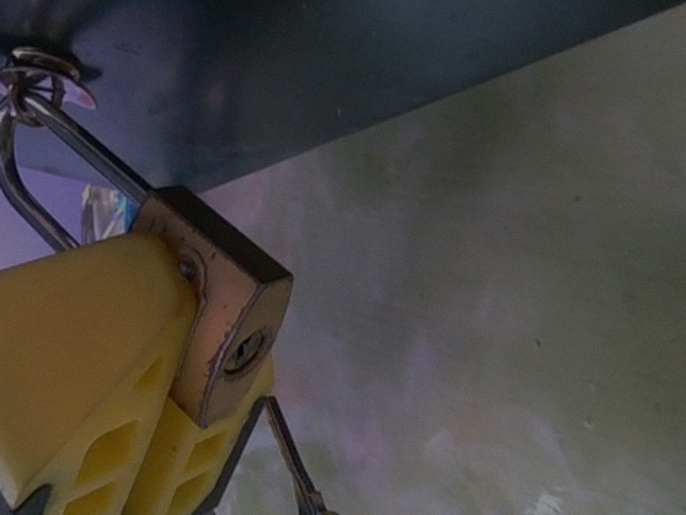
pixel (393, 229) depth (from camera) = 187 mm
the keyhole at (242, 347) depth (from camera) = 104 mm
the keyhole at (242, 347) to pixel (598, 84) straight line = 80 mm
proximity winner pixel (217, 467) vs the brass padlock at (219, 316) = The brass padlock at (219, 316)
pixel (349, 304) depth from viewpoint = 208 mm
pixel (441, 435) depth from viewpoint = 168 mm
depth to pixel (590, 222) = 129 mm
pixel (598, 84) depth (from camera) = 128 mm
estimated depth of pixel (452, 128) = 165 mm
